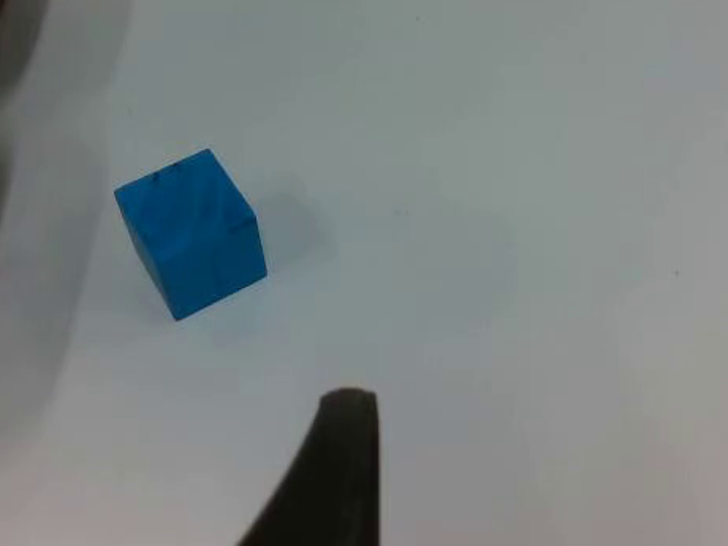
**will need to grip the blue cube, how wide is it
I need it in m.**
Looks like 0.052 m.

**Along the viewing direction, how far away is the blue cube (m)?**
Somewhere near 0.423 m.

